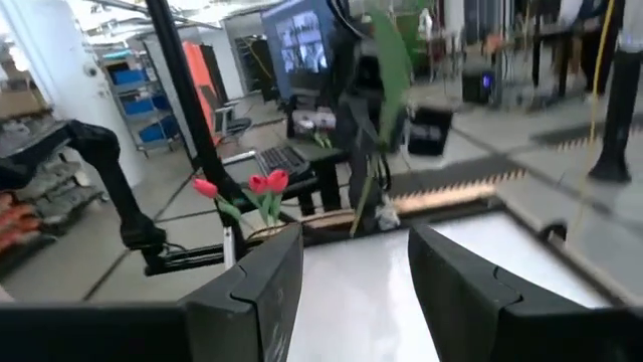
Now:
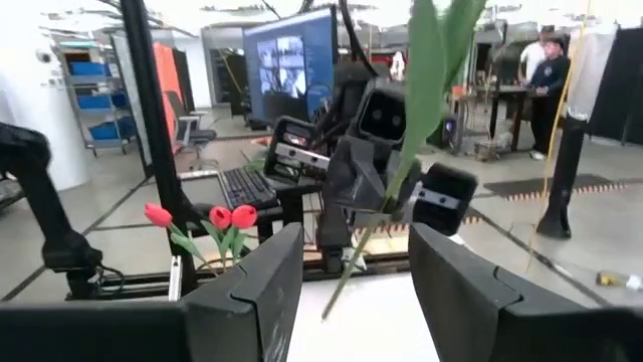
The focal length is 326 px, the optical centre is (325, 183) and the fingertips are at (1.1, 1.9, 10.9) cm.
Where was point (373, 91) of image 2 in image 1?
[360, 52]
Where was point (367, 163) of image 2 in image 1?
[364, 117]
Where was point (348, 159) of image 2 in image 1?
[349, 116]
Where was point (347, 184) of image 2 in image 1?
[351, 137]
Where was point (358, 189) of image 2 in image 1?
[360, 139]
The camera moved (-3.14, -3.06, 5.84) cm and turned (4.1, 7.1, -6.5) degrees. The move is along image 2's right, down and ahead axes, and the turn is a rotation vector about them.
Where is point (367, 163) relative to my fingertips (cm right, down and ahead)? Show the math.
Same point in image 1: (364, 117)
Lens distortion: small
Without the rotation = (364, 117) rotated by (-4.1, -7.1, 6.5) degrees = (329, 144)
Disparity in x = 329 - 367 = -38 px
Pixels from centre = 329 - 325 = 4 px
Depth = (focal length · move right - pixels from centre · move ahead) / disparity = (326 · (-3.14) - 4 · 5.84) / (-38) = (-1023.64 - 23.36) / (-38) = -1047 / (-38) = 27.6 cm
Right of the camera = (x - centre x) · depth / focal length = (367 - 325) · 27.6 / 326 = 3.6 cm
Down from the camera = (y - centre y) · depth / focal length = (163 - 183) · 27.6 / 326 = -1.7 cm
From the fingertips = (right, down, depth) - fingertips = (3.6, -1.7, 27.6) - (1.1, 1.9, 10.9) = (2.5, -3.6, 16.7) cm
Between the fingers? no
